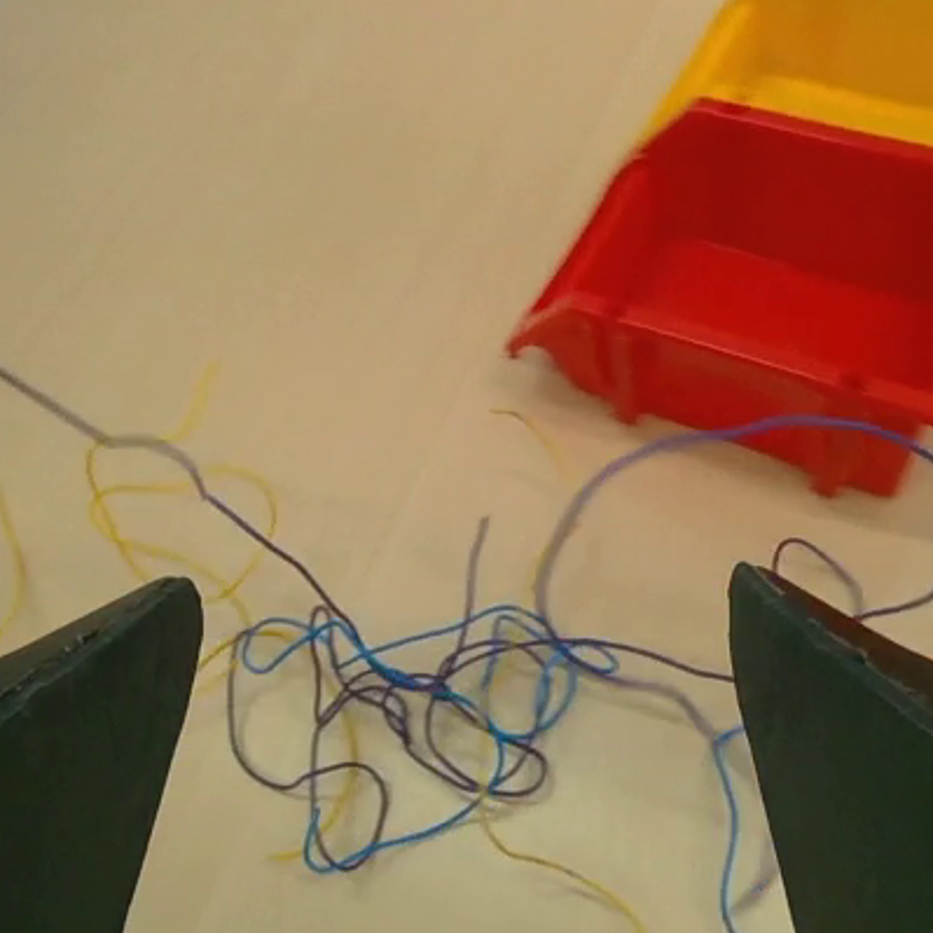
the red bin seen at (772, 263)/the yellow bin seen at (887, 36) closer to jaws:
the red bin
